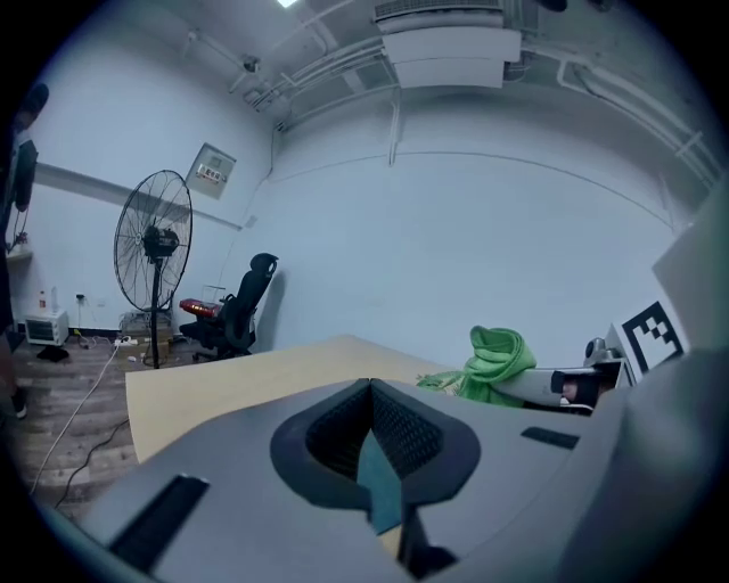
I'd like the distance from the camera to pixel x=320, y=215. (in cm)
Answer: Close to 137.1 centimetres.
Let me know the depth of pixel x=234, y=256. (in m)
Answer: Roughly 1.792 metres.
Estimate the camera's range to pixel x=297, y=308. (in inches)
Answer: About 54.1 inches from the camera.
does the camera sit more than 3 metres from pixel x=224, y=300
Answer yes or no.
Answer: no
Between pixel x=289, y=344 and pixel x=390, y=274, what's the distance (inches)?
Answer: Approximately 40.7 inches.
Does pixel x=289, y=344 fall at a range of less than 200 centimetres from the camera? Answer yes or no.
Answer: yes
